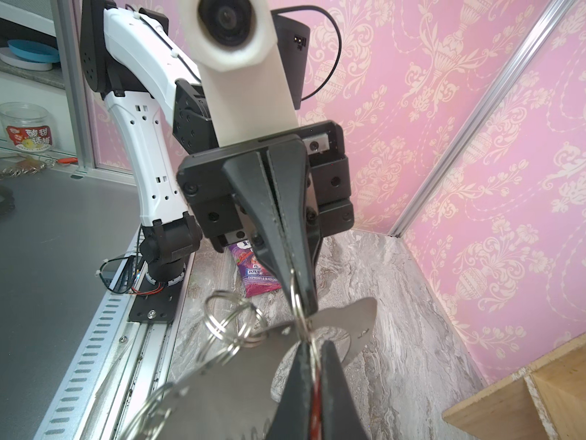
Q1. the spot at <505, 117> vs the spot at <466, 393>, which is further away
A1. the spot at <505, 117>

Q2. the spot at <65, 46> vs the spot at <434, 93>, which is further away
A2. the spot at <434, 93>

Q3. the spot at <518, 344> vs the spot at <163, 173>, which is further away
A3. the spot at <518, 344>

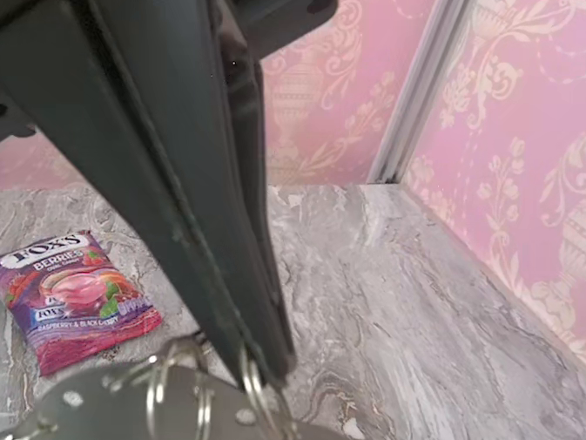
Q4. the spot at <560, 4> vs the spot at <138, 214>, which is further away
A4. the spot at <560, 4>

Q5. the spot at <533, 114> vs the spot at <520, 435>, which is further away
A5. the spot at <533, 114>

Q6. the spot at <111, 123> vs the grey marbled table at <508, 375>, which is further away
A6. the grey marbled table at <508, 375>

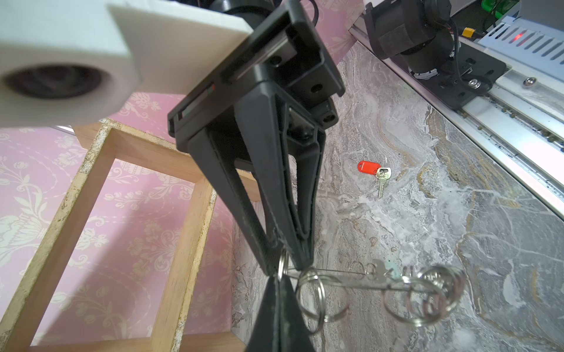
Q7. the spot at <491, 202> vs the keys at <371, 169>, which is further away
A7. the keys at <371, 169>

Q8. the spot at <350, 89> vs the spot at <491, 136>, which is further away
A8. the spot at <350, 89>

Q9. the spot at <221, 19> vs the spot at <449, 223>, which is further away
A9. the spot at <449, 223>

